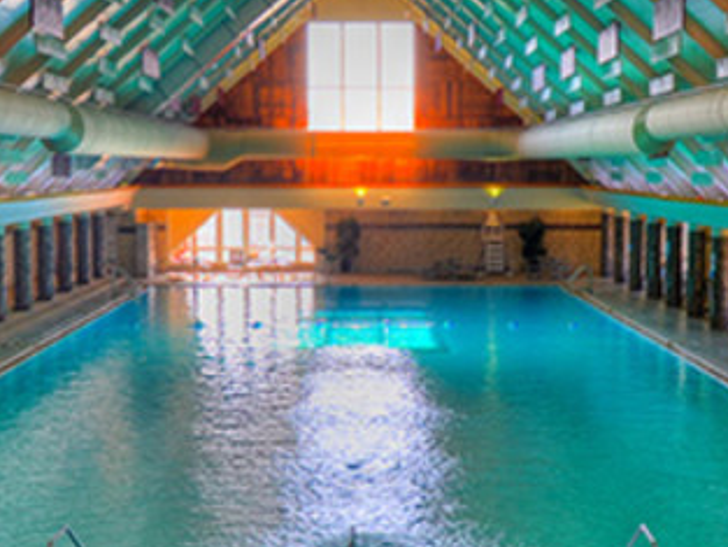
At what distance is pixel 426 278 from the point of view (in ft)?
151

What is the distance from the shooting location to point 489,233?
4634 cm

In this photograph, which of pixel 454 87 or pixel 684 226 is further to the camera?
pixel 454 87

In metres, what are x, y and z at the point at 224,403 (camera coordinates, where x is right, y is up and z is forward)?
(-2.49, -2.32, 21.80)

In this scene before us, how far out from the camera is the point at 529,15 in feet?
87.0

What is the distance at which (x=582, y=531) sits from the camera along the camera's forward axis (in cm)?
1405

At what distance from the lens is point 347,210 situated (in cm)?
4693

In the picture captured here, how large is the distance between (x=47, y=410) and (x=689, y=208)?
1630 cm

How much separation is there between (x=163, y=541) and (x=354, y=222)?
3408 cm

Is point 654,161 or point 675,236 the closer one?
point 654,161

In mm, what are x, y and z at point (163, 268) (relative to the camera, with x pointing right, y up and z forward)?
(-7753, 160, 47589)

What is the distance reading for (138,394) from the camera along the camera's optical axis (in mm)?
22898

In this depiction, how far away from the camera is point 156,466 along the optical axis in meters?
17.1

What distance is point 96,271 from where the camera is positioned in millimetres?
43845

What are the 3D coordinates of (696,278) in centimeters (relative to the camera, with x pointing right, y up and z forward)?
(880, -15, 3298)

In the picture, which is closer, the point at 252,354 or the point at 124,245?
the point at 252,354

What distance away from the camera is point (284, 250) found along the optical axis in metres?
48.8

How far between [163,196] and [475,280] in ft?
38.2

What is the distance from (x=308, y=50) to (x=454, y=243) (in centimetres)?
934

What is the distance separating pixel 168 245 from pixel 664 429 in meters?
31.6

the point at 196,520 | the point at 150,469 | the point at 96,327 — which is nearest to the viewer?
the point at 196,520

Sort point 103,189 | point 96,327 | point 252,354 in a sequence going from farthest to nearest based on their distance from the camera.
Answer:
point 103,189
point 96,327
point 252,354

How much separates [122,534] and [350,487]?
336 cm
